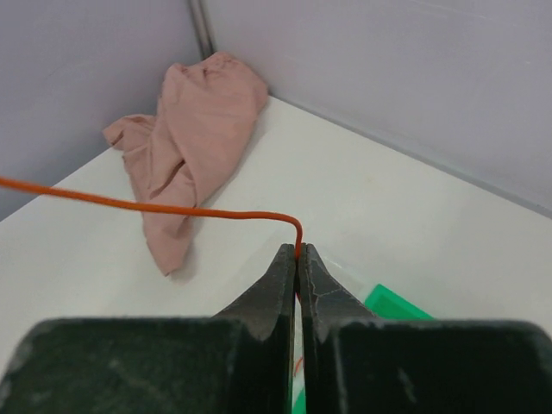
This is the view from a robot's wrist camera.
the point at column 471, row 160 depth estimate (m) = 0.588
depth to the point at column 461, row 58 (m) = 0.495
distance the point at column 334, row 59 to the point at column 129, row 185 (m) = 0.413
